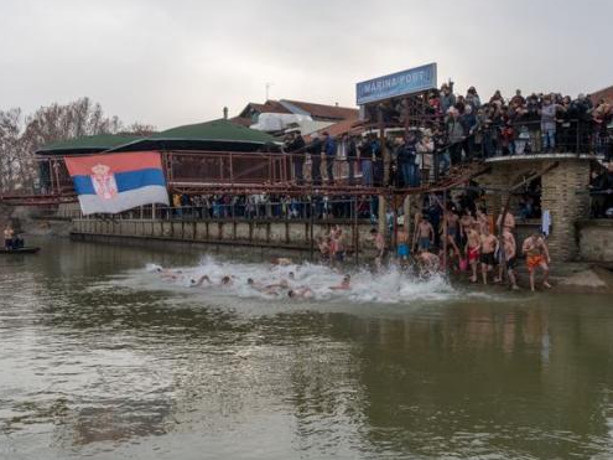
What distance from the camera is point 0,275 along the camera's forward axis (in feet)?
97.6

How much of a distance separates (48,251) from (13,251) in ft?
18.7

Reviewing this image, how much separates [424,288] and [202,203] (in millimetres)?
28391

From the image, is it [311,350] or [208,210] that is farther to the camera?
[208,210]

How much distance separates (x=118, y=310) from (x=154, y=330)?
3.75 m

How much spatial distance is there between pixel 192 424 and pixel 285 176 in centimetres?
1590

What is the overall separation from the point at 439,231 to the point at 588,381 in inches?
562

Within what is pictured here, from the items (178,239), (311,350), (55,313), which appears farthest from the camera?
(178,239)

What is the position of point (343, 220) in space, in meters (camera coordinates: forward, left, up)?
(30.64, -1.60, 0.43)

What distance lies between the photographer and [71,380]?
1096 centimetres

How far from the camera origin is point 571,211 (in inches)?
833

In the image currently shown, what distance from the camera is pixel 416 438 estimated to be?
26.1 feet

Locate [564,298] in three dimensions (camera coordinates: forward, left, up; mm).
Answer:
(18701, -6788, -1795)

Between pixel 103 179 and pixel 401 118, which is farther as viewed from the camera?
pixel 401 118

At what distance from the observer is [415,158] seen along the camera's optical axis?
23.5 meters

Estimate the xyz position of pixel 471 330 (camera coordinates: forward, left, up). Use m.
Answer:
(14.42, -3.35, -2.04)

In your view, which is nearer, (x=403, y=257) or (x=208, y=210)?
(x=403, y=257)

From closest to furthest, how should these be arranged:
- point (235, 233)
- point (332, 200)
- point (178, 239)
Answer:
1. point (332, 200)
2. point (235, 233)
3. point (178, 239)

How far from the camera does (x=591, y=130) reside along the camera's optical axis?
20.9 meters

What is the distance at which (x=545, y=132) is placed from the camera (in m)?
21.0

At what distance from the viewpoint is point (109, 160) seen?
20910 millimetres

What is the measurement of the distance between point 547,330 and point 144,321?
8917 mm

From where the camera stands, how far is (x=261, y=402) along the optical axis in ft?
31.2
